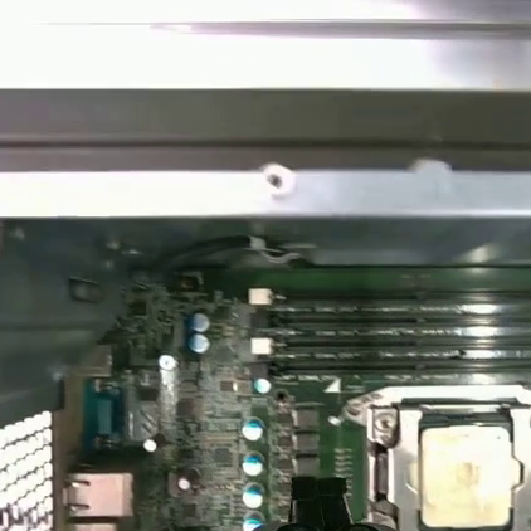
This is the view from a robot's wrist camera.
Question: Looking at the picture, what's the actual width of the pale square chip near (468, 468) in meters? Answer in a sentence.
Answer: From the image, the width of the pale square chip near (468, 468) is estimated at 0.043 m.

